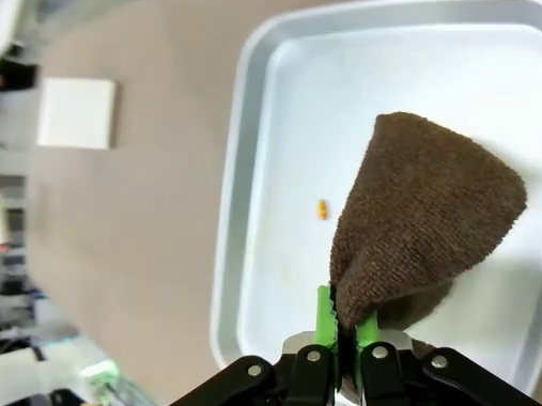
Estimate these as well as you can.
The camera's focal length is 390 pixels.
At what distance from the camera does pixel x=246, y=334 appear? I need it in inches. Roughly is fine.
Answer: 15
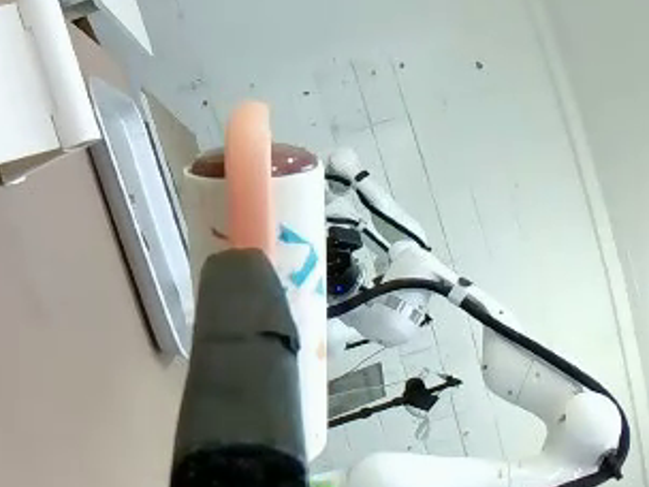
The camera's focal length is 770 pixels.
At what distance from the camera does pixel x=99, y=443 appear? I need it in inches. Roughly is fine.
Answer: 22
